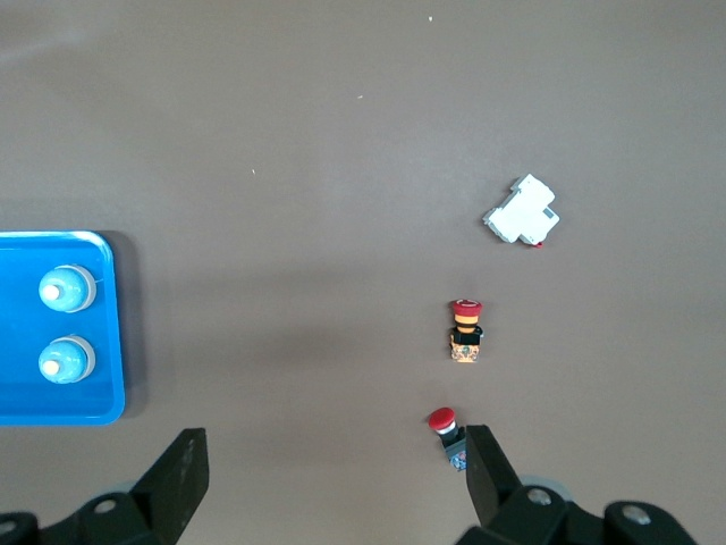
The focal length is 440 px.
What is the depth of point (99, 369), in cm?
60.8
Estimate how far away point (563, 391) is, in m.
0.594
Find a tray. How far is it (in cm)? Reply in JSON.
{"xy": [31, 402], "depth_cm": 61.7}
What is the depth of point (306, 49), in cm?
55.2
